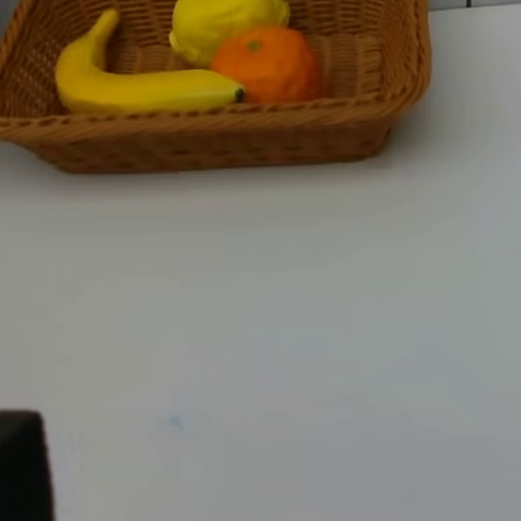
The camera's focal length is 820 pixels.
Tell me the sideways distance I'd have to cover to line up with the orange-tan basket at (206, 146).
0.099 m left
The orange-tan basket at (206, 146) — how far ahead of the fingertips along the approach axis?
roughly 0.420 m
